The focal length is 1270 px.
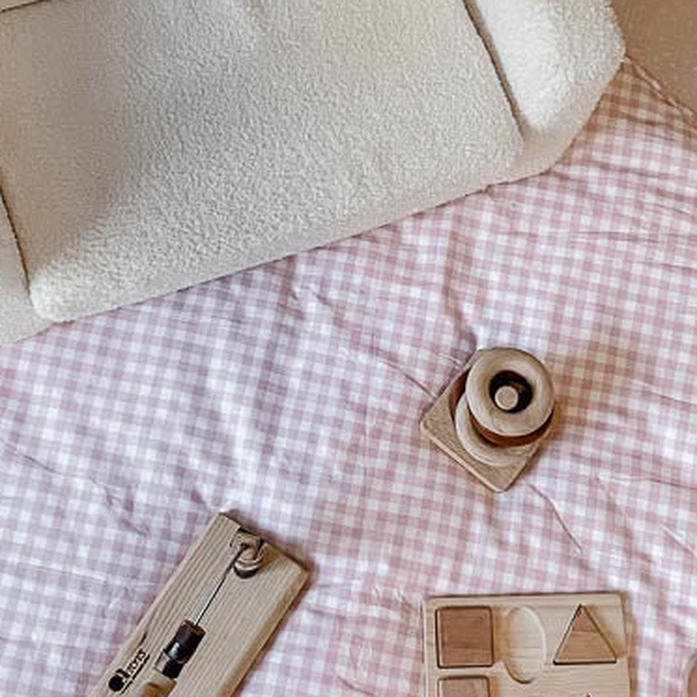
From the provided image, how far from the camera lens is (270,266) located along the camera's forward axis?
1487 mm

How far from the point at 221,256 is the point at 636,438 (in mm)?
529

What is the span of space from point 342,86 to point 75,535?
56 centimetres

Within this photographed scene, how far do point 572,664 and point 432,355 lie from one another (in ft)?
1.23

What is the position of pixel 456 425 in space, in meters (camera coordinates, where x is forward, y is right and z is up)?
(1.40, 0.12, -0.08)

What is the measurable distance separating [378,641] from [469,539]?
0.15 m

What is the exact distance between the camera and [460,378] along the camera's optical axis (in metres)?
1.42

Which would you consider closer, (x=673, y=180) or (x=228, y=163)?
(x=228, y=163)

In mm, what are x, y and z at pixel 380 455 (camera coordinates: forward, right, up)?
(1425, 36, -119)

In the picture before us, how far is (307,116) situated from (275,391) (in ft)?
1.05

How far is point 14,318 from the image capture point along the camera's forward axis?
4.17 ft

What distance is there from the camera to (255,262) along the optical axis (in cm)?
133

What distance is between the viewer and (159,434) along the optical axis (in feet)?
4.67

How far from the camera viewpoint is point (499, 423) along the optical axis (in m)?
1.33

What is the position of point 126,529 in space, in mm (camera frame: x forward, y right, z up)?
(1397, -242, -197)

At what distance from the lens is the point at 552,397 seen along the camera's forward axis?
1.33 m

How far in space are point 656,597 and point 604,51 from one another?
604 mm

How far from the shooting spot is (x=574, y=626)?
1377 millimetres

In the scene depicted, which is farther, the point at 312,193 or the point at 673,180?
the point at 673,180

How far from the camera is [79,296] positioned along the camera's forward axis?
1261 millimetres
